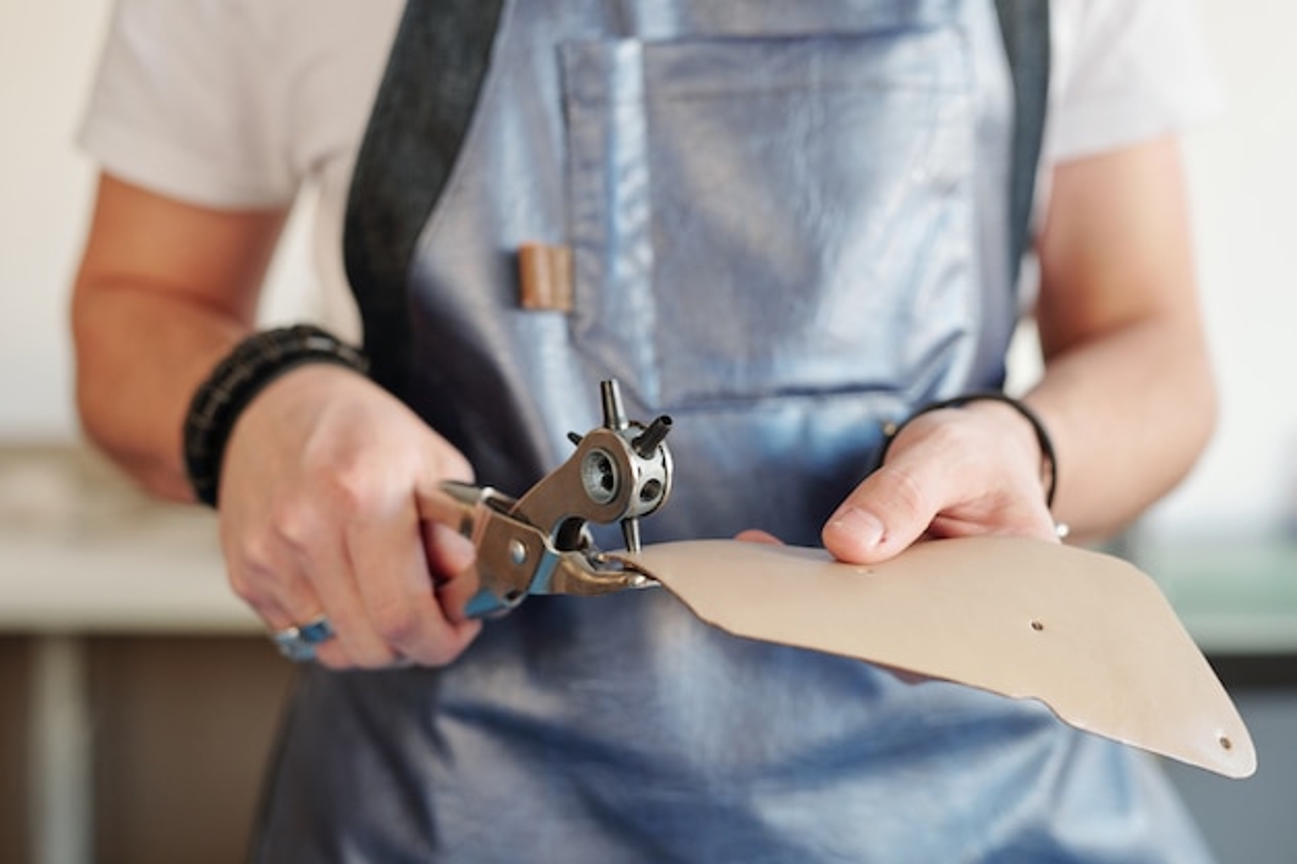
Question: distance between the apron pocket @ <771, 214> and the black bracelet @ <243, 390> in millimeters? Return JSON.
Answer: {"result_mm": 227}

Question: Looking at this photo, what's the depth of the surface at <125, 106> in millimeters? Return JSON.
Answer: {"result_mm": 1163}

Question: Camera-to-surface at <680, 423> range in millimeters? Return JSON.
Answer: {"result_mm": 1067}

Question: So how much further back is the black bracelet @ <243, 390> than the tan leather piece @ <981, 630>, then in millimeters? Return JSON.
Answer: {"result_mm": 204}

